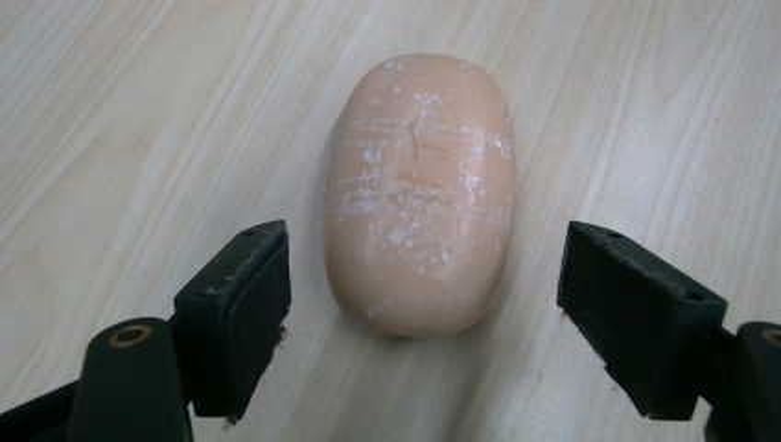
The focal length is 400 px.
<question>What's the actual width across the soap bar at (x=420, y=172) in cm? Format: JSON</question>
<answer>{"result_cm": 5.6}</answer>
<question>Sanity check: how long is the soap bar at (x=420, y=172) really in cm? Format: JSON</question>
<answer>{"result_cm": 8.9}</answer>
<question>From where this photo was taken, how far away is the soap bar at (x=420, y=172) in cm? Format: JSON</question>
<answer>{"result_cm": 11.6}</answer>
